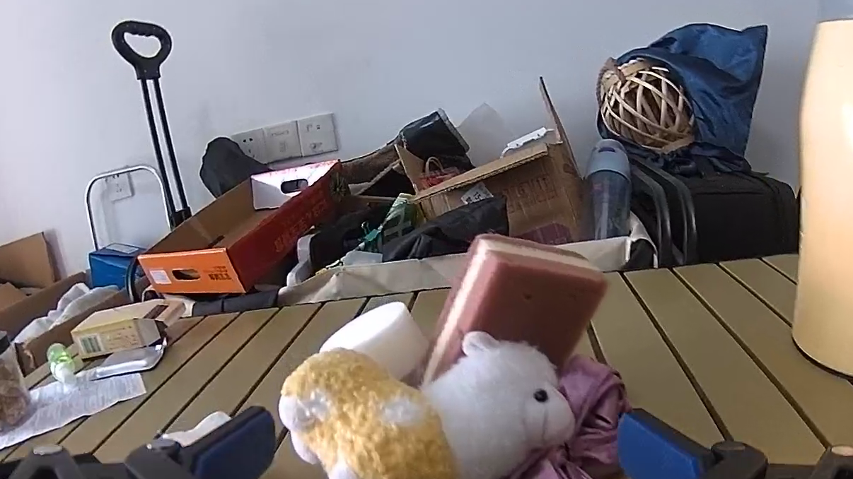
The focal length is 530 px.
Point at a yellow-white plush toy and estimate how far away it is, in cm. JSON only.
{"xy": [402, 453], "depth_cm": 20.5}
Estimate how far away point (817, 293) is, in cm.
32.1
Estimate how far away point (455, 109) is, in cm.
110.0
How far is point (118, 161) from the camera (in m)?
1.19
